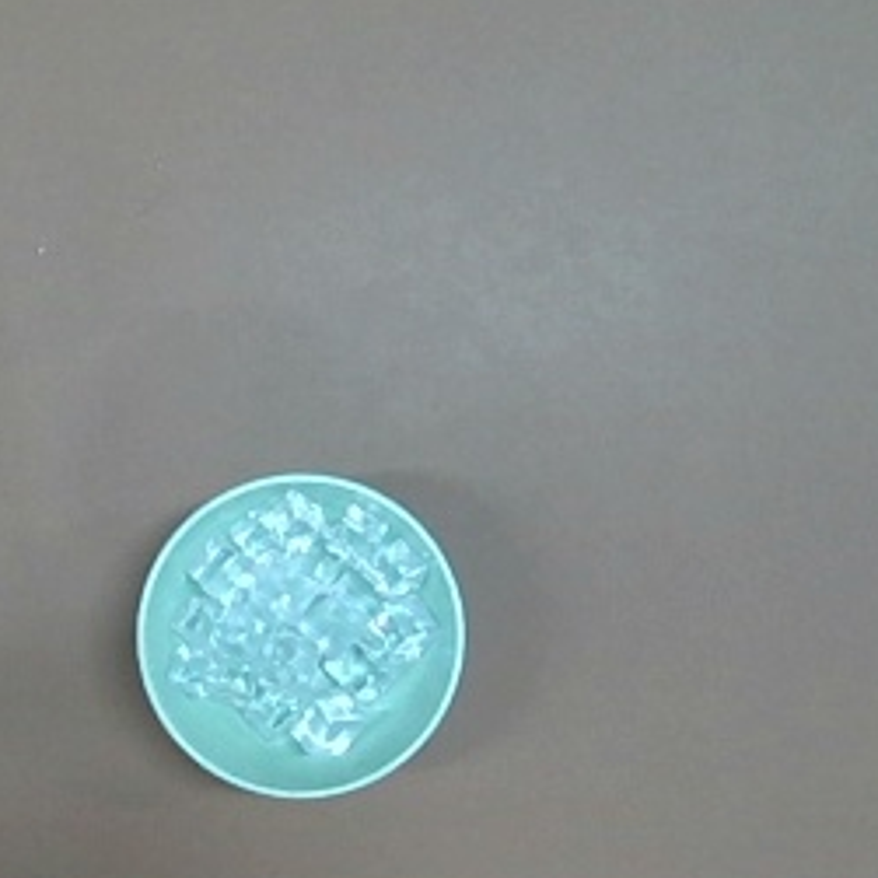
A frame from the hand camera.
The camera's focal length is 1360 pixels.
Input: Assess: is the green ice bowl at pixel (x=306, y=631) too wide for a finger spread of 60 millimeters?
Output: Yes.
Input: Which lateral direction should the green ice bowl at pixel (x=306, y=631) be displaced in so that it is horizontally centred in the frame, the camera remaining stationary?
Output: Right.
